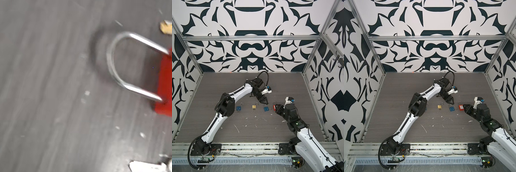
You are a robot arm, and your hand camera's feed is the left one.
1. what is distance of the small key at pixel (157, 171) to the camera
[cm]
About 13.1 centimetres from the camera.
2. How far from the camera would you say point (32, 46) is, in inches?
4.5 inches or so.
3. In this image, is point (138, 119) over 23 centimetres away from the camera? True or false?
False
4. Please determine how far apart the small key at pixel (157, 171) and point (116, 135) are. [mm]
Roughly 35 millimetres.
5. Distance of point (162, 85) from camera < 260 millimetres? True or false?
True
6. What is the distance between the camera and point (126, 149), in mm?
126 millimetres from the camera.
